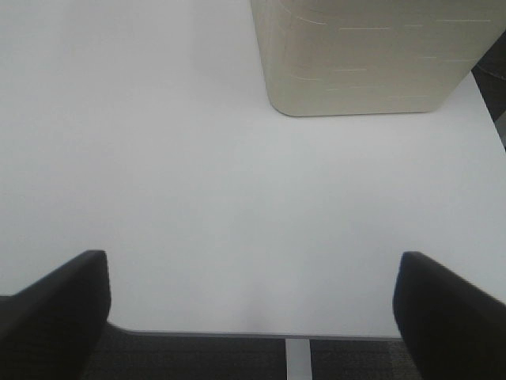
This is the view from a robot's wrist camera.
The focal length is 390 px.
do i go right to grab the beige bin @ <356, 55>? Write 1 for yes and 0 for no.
1
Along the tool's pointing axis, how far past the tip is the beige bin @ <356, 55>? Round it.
29 centimetres from the fingertips.
